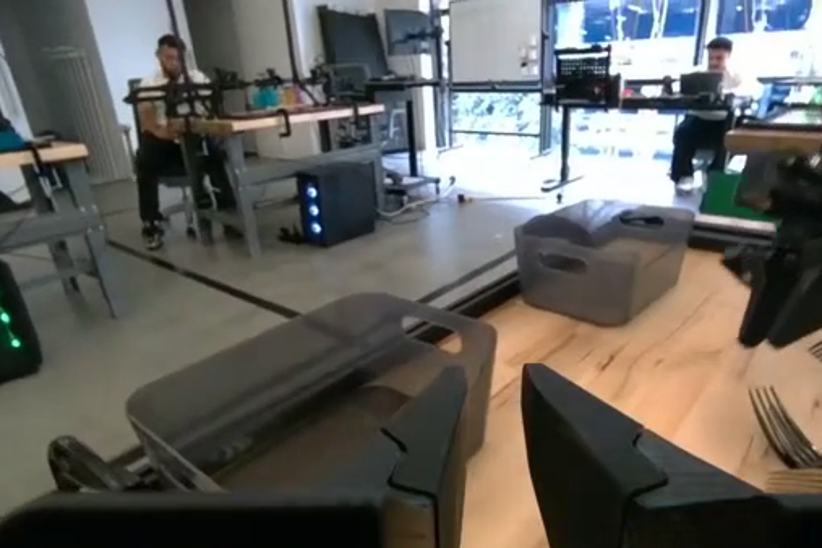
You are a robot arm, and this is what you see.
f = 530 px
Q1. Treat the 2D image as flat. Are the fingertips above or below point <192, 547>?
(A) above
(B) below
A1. A

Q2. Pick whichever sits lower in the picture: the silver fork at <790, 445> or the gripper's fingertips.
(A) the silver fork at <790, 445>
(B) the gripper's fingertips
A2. A

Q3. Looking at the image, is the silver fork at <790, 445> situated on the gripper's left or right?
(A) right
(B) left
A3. A

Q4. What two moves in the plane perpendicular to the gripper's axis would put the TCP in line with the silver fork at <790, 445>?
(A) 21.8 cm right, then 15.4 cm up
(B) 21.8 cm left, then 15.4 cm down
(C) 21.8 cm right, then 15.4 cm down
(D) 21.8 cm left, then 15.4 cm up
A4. C

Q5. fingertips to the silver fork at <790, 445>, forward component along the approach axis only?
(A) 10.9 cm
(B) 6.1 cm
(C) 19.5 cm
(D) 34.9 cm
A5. C

